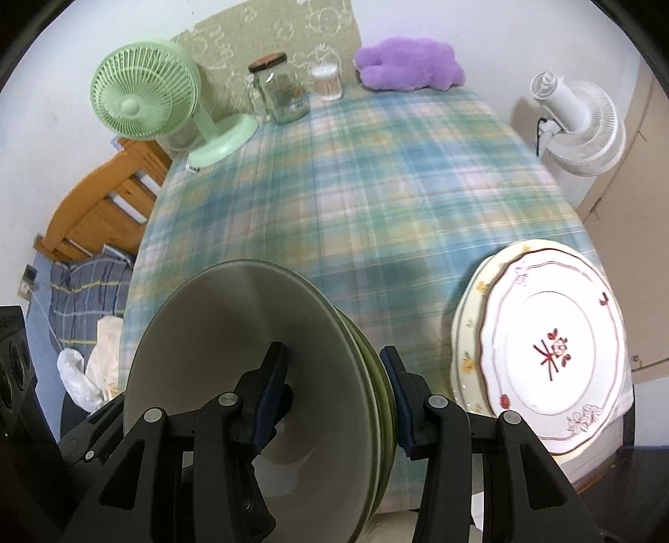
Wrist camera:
Which would the camera see as farther away: the spot at pixel (507, 392) or the spot at pixel (245, 113)?
A. the spot at pixel (245, 113) B. the spot at pixel (507, 392)
A.
distance from camera to the spot at pixel (226, 478)?
A. 0.4 in B. 3.6 in C. 1.8 in D. 0.9 in
C.
Which has the larger depth value, the spot at pixel (167, 311) or the spot at pixel (457, 433)?
A. the spot at pixel (457, 433) B. the spot at pixel (167, 311)
B.
From this vantage point, how far off is the spot at pixel (222, 401)?
A. 2.9 in B. 9.8 in C. 5.3 in
A.
What's the depth to the spot at pixel (534, 424)?
A. 11.4 in B. 24.1 in C. 5.4 in
C.
Roughly how far is the spot at pixel (167, 311) from the spot at pixel (507, 392) in the actual scene?
A. 8.8 in B. 13.1 in
A.
